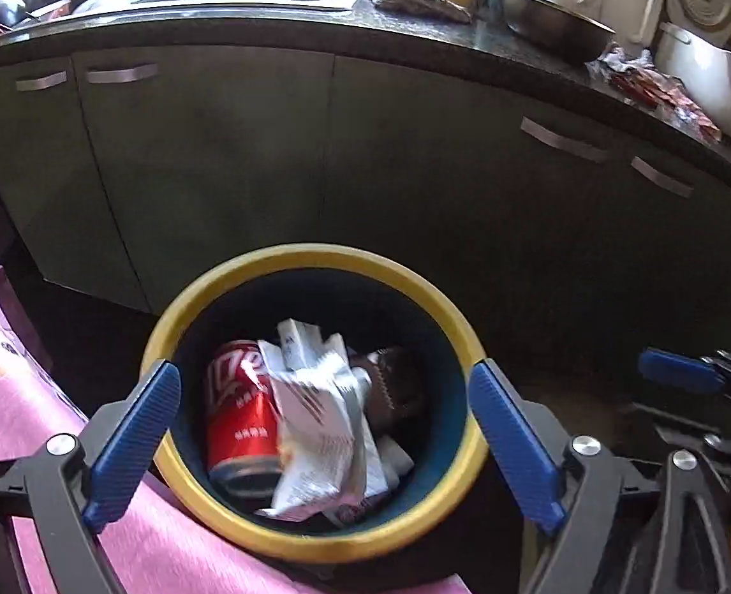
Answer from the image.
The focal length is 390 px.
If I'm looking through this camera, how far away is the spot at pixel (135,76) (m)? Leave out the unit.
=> 0.405
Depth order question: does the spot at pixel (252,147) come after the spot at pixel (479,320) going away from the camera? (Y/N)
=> N
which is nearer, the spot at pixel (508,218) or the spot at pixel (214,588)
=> spot at pixel (214,588)
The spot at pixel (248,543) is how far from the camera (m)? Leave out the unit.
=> 0.168
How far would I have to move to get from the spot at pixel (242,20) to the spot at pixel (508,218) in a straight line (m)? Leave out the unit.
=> 0.449
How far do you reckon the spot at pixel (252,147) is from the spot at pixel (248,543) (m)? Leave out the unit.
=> 0.483
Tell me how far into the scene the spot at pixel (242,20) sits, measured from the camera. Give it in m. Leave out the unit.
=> 0.356
